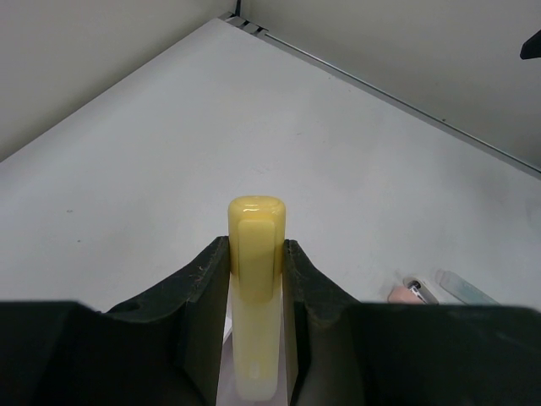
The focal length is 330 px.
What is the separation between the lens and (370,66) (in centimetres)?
64.8

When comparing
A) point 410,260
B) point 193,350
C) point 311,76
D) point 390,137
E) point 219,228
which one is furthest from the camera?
point 311,76

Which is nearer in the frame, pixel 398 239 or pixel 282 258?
pixel 282 258

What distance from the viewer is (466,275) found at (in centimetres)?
39.6

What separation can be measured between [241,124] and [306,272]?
0.368m

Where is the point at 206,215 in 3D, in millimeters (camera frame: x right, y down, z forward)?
(-65, 8, 352)

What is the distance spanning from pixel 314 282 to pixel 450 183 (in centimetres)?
47.3

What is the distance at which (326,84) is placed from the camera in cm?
54.8

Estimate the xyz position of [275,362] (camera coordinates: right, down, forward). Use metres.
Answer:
(0.004, 0.078, 0.167)

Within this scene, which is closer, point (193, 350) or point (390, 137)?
point (193, 350)

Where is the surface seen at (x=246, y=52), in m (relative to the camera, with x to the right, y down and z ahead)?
(-0.034, -0.254, 0.538)

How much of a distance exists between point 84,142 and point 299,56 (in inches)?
15.74

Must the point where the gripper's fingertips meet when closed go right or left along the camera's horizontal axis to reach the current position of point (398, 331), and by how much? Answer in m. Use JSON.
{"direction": "right", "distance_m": 0.018}

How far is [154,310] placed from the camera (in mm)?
69

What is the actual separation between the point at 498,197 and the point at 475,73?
0.808 ft

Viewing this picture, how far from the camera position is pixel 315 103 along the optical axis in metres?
0.510

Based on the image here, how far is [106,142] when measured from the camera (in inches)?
14.56

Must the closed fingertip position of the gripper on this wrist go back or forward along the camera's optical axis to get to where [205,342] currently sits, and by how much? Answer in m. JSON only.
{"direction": "back", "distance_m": 0.059}

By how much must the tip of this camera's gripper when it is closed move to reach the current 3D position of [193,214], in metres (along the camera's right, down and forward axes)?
(-0.072, -0.010, 0.199)

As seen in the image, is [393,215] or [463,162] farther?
[463,162]

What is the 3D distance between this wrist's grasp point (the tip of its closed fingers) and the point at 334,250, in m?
0.234

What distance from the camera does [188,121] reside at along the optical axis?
420mm

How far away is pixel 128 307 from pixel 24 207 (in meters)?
0.306

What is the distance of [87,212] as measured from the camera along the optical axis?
0.319 m

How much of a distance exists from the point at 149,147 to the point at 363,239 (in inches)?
10.67

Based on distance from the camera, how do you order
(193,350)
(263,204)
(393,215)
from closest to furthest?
(193,350) → (263,204) → (393,215)

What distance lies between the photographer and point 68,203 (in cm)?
32.0
